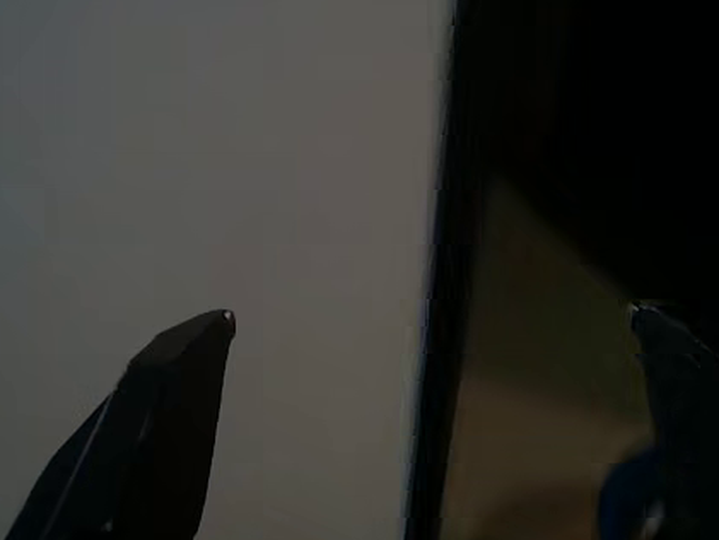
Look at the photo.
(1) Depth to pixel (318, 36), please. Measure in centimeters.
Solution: It's 35.8 cm away.
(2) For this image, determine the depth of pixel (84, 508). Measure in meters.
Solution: Estimated at 0.072 m.
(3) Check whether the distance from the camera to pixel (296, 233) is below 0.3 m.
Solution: Nope.
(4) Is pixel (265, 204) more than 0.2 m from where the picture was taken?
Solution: Yep.
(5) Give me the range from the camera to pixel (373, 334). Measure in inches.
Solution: Around 18.6 in.
